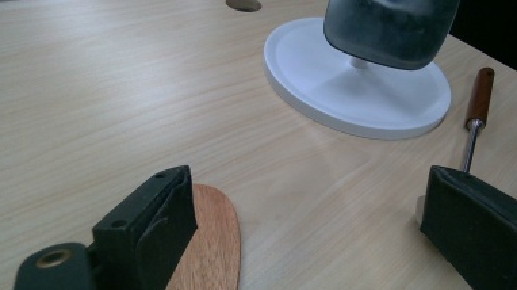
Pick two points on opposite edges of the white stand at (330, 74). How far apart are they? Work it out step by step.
Real span: about 19.1 cm
Edges: (265, 47), (440, 119)
Span in the image = sqrt((440 - 265)^2 + (119 - 47)^2) = 189 px
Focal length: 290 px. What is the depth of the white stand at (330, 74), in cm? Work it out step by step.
Distance from the camera = focal length * real span / span in the image = 290 * 19.1 / 189 = 29.3 cm
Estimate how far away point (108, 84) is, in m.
0.26
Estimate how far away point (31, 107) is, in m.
0.23
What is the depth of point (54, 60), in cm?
26.6
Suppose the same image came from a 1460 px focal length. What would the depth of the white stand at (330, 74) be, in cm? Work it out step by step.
Distance from the camera = focal length * real span / span in the image = 1460 * 19.1 / 189 = 147.5 cm
